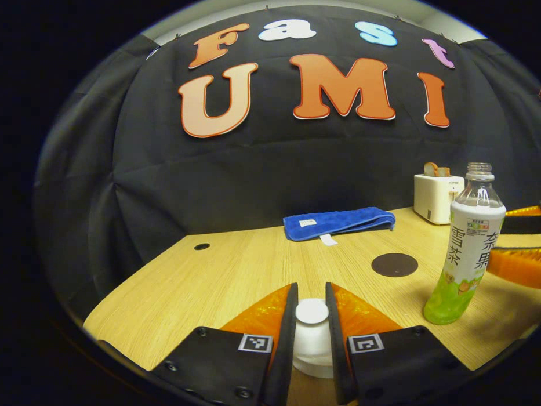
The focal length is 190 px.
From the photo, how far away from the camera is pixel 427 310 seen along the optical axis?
5.21 inches

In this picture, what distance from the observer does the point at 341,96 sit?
19.23 inches

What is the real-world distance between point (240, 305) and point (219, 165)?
1.656 ft

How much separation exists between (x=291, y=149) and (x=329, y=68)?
37.0 cm

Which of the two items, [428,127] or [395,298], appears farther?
[428,127]

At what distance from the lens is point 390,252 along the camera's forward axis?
348 mm

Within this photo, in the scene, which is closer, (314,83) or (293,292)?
(293,292)

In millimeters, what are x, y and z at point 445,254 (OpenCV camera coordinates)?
(378, 131, 257)

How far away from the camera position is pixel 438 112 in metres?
0.41

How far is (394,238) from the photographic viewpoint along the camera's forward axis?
410 millimetres

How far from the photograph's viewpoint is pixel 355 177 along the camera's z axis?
0.59 m

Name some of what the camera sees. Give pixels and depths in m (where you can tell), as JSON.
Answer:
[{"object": "bottle", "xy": [468, 250]}, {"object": "folded blue towel", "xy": [338, 223], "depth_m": 0.556}, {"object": "white teacup lid", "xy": [312, 313], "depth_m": 0.098}, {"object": "wooden table", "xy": [216, 285], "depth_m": 0.342}, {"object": "dark round coaster", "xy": [395, 265], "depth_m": 0.294}]

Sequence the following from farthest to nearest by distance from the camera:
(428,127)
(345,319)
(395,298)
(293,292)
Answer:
(428,127) > (395,298) > (293,292) > (345,319)

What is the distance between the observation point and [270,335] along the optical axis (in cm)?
7.6

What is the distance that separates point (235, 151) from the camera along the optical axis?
1.986ft

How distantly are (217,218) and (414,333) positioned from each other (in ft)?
2.25

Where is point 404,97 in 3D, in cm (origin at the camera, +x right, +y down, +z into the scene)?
(45.2, -45.1, 43.6)

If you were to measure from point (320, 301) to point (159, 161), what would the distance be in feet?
2.38
